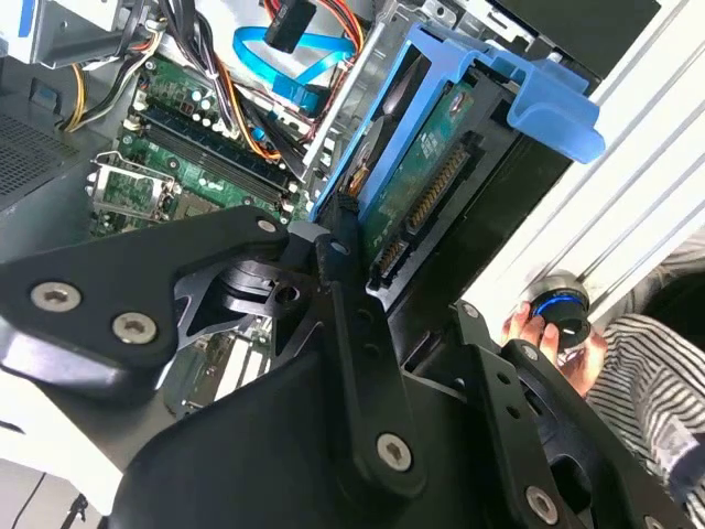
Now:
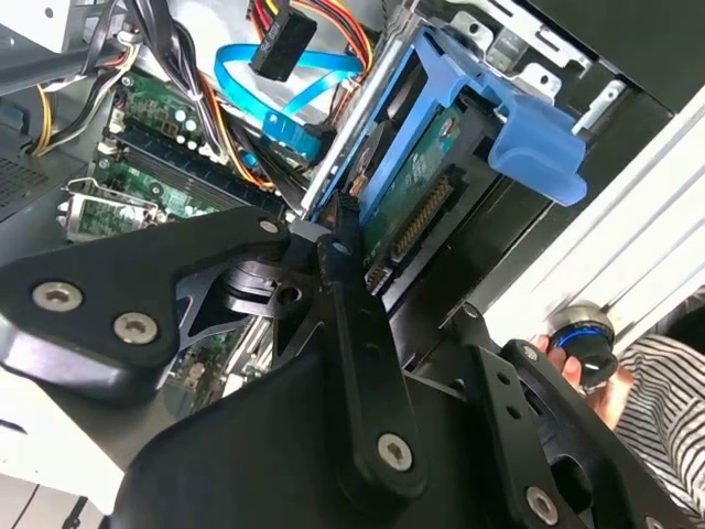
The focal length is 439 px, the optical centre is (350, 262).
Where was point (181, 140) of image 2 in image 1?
[196, 118]
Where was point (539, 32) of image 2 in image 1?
[490, 13]
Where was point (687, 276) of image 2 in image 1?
[658, 243]
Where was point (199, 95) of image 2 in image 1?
[216, 74]
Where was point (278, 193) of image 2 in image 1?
[282, 166]
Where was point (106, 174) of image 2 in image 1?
[129, 150]
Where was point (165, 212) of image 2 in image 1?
[181, 184]
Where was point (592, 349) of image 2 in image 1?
[567, 314]
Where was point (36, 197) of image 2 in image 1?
[70, 167]
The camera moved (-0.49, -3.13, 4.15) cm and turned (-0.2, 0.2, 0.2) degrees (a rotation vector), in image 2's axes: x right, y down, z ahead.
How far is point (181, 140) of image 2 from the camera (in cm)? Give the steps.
Match in image 1: (196, 118)
Lens distortion: small
With the camera's turn undone = (196, 118) rotated by (0.2, -0.2, -0.2) degrees = (194, 117)
Parallax in y = 117 − 140 = -23 px
Pixels from centre = 117 − 262 = -145 px
Depth = (focal length × move down − pixels from centre × move ahead) ÷ parallax = (439 × (-3.13) − (-145) × 4.15) ÷ (-23) = (-1374.07 − (-601.75)) ÷ (-23) = -772.32 ÷ (-23) = 33.6 cm
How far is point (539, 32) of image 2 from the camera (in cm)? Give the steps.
Match in image 1: (490, 13)
Lens distortion: small
With the camera's turn undone = (490, 13) rotated by (0.2, -0.2, -0.2) degrees = (488, 11)
Parallax in x = 488 − 539 = -51 px
Pixels from centre = 488 − 350 = 138 px
Depth = (focal length × move right − pixels from centre × move ahead) ÷ parallax = (439 × (-0.49) − 138 × 4.15) ÷ (-51) = (-215.11 − 572.7) ÷ (-51) = -787.81 ÷ (-51) = 15.4 cm
